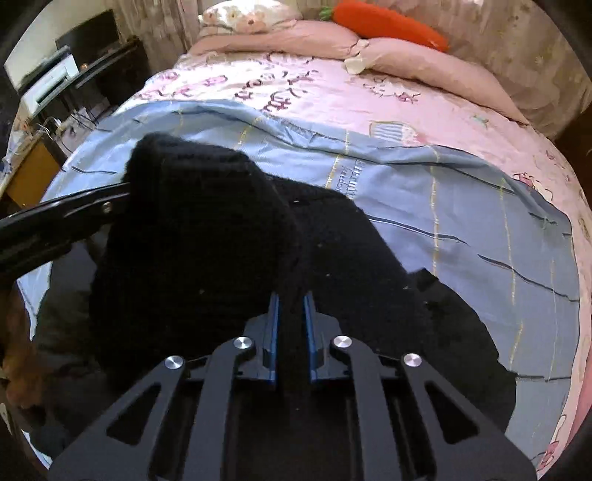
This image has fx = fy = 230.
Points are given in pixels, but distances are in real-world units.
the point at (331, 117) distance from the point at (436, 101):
35.2 centimeters
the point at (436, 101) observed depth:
42.7 centimeters
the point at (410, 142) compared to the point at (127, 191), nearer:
The point at (127, 191)
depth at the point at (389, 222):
25.6 centimeters
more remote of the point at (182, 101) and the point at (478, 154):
The point at (182, 101)
